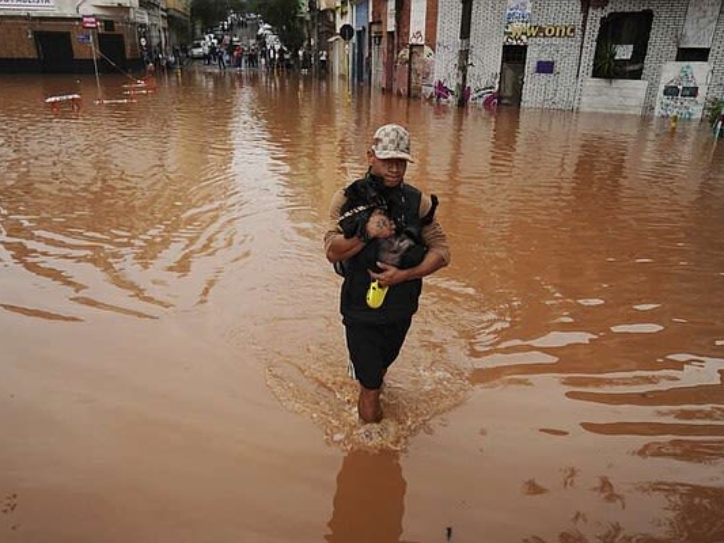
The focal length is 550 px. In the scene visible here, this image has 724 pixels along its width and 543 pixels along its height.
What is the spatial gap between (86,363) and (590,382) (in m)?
3.86

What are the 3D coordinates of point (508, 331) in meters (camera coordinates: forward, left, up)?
(4.92, -1.30, -0.54)

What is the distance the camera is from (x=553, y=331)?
4.92 metres

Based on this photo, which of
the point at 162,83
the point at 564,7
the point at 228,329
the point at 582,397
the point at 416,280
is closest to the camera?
the point at 416,280

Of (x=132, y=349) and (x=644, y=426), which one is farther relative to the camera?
(x=132, y=349)

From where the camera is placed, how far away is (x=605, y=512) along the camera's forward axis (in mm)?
3026

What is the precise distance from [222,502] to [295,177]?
7623 millimetres

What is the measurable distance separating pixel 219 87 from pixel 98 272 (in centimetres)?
2562

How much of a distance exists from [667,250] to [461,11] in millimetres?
19543

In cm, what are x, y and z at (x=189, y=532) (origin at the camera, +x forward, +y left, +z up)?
(281, 88, -134)

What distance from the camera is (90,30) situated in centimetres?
3426

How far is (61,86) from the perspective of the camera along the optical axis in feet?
87.6

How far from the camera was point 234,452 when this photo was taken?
339 cm

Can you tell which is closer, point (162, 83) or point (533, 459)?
point (533, 459)

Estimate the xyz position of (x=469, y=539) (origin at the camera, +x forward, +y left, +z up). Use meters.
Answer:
(2.85, -0.55, -1.38)

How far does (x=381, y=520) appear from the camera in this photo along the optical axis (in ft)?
9.77

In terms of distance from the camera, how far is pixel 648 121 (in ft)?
60.3

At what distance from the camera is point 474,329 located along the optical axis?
16.3 ft

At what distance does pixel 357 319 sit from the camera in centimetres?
314

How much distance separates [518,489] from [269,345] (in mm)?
2288

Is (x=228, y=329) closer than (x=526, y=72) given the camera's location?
Yes

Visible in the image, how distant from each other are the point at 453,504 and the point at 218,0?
79.5 meters

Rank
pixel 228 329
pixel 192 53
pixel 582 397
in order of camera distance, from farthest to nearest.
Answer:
pixel 192 53, pixel 228 329, pixel 582 397
